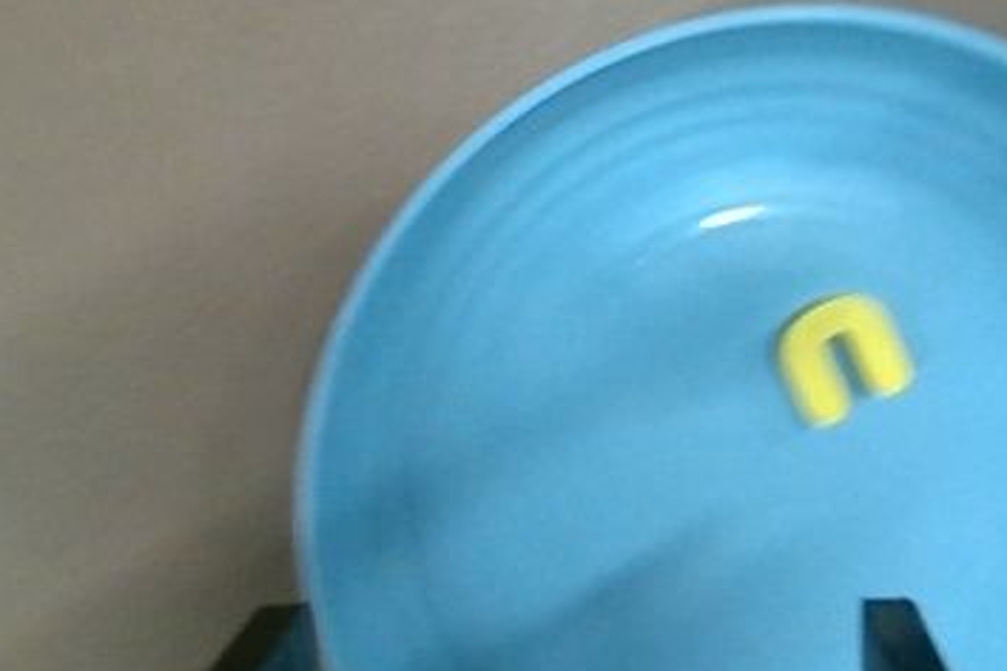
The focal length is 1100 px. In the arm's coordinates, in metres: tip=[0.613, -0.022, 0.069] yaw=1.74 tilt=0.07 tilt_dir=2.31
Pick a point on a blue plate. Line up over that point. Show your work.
Blue plate: at (593, 535)
Going straight down, the gripper lands at: (587, 487)
Offset right in the picture ≈ 0.001 m
Offset up in the picture ≈ -0.010 m
Picture right, in the arm's axes = (cos(yaw), sin(yaw)) = (cos(1.74), sin(1.74)) = (-0.168, 0.986)
Picture up, in the arm's axes = (-sin(yaw), cos(yaw)) = (-0.986, -0.168)
Move = offset right × picture right + offset up × picture up = 0.001 × (-0.168, 0.986) + (-0.010) × (-0.986, -0.168) = (0.010, 0.003) m
New position = tip + move = (0.613, -0.022) + (0.010, 0.003) = (0.623, -0.019) m
Distance to move = √(0.010² + 0.003²) = 0.010 m
Lined up already (within 0.02 m)? 0.010 < 0.02, so yes
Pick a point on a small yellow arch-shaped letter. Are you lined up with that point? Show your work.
Small yellow arch-shaped letter: at (854, 322)
Going straight down, the gripper lands at: (587, 487)
Offset right in the picture ≈ 0.055 m
Offset up in the picture ≈ 0.035 m
Picture right, in the arm's axes = (cos(yaw), sin(yaw)) = (cos(1.74), sin(1.74)) = (-0.168, 0.986)
Picture up, in the arm's axes = (-sin(yaw), cos(yaw)) = (-0.986, -0.168)
Move = offset right × picture right + offset up × picture up = 0.055 × (-0.168, 0.986) + 0.035 × (-0.986, -0.168) = (-0.044, 0.048) m
New position = tip + move = (0.613, -0.022) + (-0.044, 0.048) = (0.569, 0.026) m
Distance to move = √((-0.044)² + 0.048²) = 0.065 m
Lined up (within 0.02 m)? 0.065 ≥ 0.02, so no
